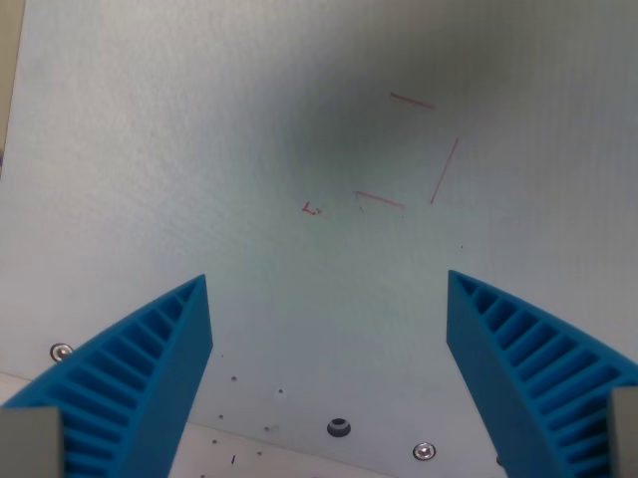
The spot at pixel (188,256) is how far from the camera?

416 mm

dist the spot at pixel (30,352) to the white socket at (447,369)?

white socket not visible

Please report the distance between the lens and the spot at pixel (464,21).

354 mm

At which pixel can you see a pale counter, and how far away, in mm?

(199,130), 379 mm

